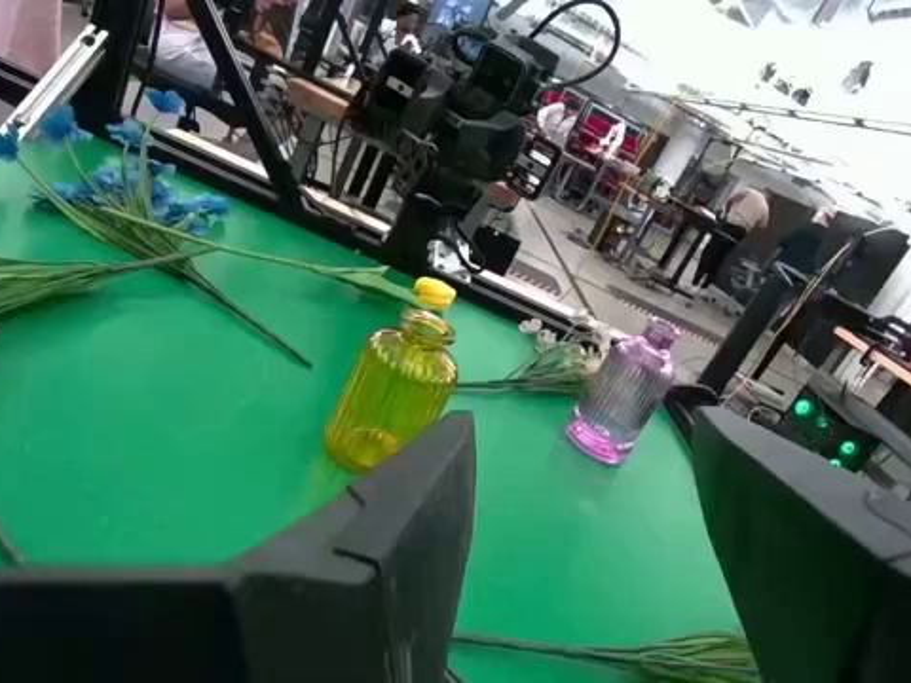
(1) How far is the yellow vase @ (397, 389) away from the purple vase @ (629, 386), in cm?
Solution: I get 23.6 centimetres.
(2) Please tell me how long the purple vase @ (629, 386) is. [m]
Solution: Roughly 0.135 metres.
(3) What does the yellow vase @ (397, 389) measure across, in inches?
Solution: 2.3 inches
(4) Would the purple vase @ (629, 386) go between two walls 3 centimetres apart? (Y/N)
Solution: N
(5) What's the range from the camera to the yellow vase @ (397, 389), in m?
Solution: 0.360 metres from the camera.
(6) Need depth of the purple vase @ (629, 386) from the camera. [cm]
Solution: Close to 52.7 centimetres.
